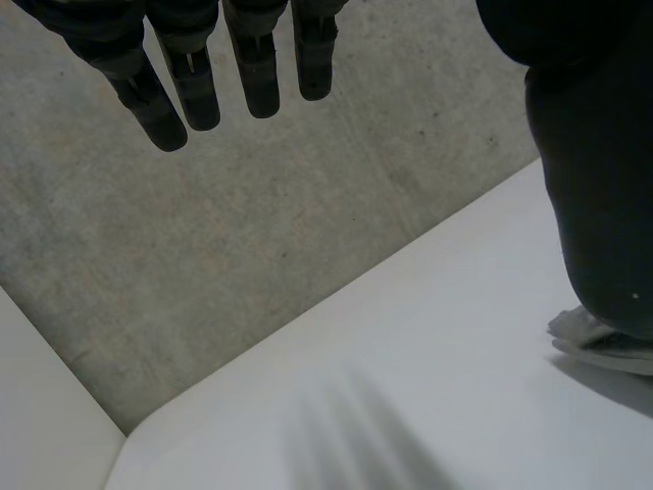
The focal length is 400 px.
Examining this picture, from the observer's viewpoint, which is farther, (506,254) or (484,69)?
(484,69)

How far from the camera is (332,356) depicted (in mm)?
504

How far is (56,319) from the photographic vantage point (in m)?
0.585

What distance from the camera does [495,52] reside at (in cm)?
69.5

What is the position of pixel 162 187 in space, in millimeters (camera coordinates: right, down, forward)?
(-246, -91, 596)

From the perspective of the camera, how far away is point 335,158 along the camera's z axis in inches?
25.68

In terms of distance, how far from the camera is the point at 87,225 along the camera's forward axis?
0.579m

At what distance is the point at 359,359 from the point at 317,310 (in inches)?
7.60

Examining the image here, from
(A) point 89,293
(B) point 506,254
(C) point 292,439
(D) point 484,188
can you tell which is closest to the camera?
(C) point 292,439

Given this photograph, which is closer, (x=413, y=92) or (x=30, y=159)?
(x=30, y=159)

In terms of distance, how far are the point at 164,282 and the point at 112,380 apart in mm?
172

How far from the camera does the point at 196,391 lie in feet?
2.025

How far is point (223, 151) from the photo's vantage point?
2.004 ft

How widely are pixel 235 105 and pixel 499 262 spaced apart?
43.7cm

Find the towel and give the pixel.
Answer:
[602,348]

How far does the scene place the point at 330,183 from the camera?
655mm

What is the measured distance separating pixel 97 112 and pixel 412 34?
503mm

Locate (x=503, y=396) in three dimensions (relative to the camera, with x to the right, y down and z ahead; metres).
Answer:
(0.137, 0.115, 0.309)
